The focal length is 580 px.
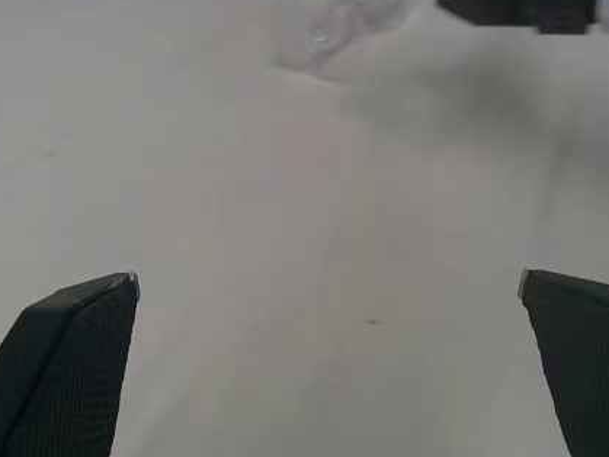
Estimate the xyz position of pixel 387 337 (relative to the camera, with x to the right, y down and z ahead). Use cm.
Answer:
(3.6, 4.8, 25.1)

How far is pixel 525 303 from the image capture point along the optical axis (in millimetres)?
105

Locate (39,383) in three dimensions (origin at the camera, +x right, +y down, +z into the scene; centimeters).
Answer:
(-3.0, 1.8, 6.3)

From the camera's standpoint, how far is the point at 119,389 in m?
0.091

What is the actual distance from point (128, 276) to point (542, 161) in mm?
330

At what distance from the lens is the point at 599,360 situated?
0.080 meters

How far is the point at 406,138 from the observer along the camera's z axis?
14.91 inches

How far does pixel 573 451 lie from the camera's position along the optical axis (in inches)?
3.40

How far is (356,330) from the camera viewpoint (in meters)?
0.254

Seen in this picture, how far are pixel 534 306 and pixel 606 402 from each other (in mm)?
25

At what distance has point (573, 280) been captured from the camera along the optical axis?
0.306 feet

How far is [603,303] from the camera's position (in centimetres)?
8.0

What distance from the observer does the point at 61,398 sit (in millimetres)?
67

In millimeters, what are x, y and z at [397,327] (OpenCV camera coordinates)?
(41, 44, 256)

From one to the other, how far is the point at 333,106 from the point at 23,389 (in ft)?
1.169

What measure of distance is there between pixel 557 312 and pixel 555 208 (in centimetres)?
26.6
